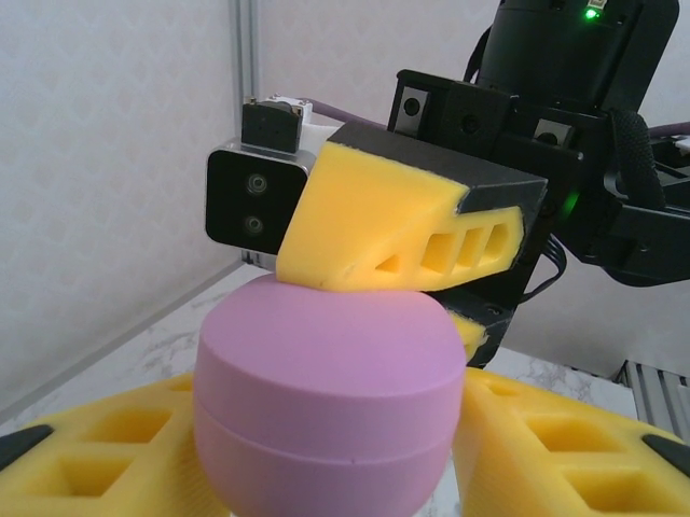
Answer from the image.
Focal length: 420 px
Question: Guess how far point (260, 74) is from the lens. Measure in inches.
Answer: about 30 in

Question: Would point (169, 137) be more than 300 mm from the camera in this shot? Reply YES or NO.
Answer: YES

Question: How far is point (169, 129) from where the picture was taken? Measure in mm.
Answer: about 644 mm

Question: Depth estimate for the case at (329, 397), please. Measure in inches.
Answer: about 2 in

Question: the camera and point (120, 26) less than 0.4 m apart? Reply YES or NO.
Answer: NO

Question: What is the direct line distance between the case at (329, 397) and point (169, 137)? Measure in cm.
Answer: about 69 cm

